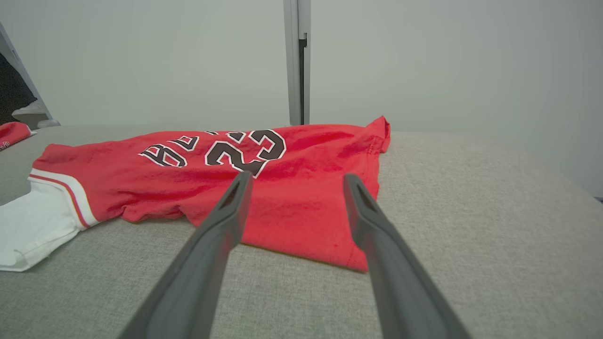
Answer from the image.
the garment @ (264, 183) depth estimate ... 258 millimeters
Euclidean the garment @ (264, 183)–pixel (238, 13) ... 546 millimeters
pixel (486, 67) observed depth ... 565 millimeters
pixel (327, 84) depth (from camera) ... 655 millimeters
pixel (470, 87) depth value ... 598 millimeters
